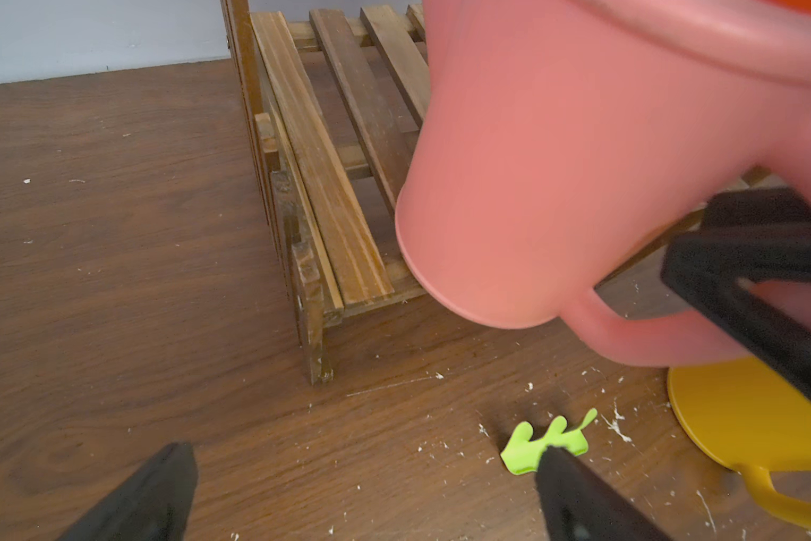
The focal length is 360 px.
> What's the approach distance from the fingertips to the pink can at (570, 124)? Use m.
0.018 m
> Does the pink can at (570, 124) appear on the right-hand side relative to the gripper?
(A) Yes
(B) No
A
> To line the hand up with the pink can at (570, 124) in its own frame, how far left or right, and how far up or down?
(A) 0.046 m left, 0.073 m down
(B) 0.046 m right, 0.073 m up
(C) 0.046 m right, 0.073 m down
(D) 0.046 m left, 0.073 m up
B
